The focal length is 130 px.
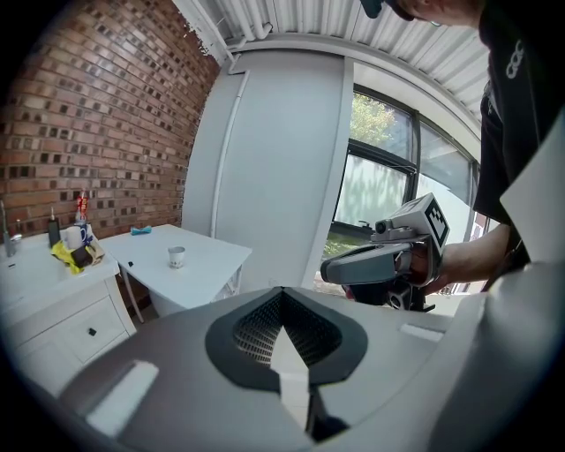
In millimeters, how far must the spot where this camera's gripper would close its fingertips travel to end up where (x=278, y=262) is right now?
1032

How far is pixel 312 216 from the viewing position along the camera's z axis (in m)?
1.02

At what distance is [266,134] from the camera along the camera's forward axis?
3.177 feet

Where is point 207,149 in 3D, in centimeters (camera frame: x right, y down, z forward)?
(-69.9, -68.9, 103.8)

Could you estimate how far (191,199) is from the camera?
1124 mm

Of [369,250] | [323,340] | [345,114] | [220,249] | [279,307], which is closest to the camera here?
[323,340]

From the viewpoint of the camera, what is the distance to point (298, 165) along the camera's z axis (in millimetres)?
977

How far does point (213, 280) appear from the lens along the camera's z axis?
18.96 inches

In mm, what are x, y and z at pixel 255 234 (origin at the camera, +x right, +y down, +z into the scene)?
(-228, 85, 1094)

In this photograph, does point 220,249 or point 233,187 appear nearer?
point 220,249

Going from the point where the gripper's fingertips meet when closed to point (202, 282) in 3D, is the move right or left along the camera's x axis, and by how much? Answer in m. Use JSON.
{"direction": "left", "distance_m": 0.319}

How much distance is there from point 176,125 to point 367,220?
201.9cm

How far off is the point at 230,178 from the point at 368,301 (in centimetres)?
116.9

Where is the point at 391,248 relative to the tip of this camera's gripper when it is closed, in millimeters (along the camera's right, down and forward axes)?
(112, -27, 12)

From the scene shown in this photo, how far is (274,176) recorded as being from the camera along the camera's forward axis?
3.315 feet

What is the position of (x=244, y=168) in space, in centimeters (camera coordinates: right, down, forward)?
(-32.0, -46.3, 102.9)

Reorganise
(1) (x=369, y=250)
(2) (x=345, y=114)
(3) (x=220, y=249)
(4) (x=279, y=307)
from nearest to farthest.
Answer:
(4) (x=279, y=307) → (1) (x=369, y=250) → (3) (x=220, y=249) → (2) (x=345, y=114)

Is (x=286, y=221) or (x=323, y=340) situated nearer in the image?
(x=323, y=340)

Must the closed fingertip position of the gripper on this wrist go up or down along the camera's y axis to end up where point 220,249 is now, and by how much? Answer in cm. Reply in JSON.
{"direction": "down", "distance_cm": 10.3}

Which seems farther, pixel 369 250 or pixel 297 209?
pixel 297 209

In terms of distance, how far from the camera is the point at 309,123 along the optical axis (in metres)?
0.91

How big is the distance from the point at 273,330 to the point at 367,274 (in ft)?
0.34

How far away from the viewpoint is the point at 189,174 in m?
1.09

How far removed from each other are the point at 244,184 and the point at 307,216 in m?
0.57

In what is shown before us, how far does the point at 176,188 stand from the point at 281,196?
97.1cm

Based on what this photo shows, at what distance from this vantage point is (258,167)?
1.01 meters

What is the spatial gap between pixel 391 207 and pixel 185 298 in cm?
181.7
